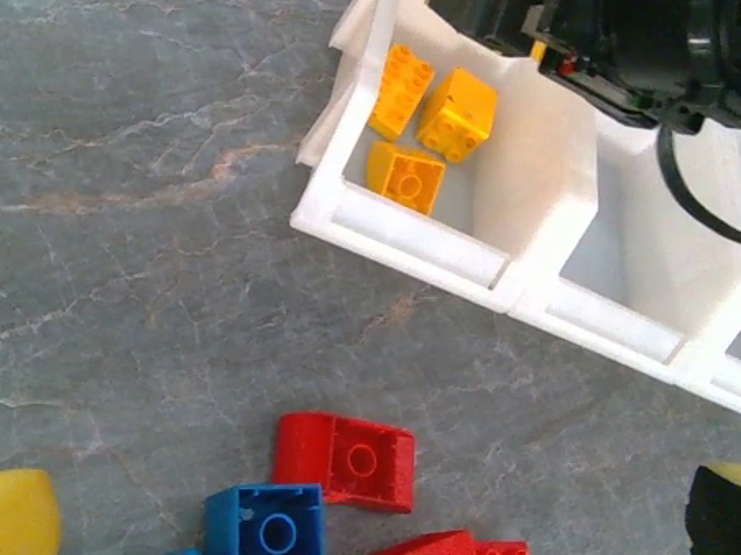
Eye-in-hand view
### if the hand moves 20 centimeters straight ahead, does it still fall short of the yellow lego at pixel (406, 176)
Yes

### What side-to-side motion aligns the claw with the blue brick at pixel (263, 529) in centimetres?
left 3.5

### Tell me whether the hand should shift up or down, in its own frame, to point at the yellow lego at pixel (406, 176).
down

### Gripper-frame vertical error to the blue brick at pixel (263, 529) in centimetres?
down 10.5

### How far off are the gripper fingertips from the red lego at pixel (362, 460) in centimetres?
18.2

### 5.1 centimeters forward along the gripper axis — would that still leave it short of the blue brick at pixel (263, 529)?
Yes

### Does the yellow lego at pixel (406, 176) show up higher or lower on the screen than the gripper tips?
Higher

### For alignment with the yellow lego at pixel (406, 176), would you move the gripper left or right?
right

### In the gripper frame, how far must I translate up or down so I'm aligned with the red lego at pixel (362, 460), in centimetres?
down 12.0

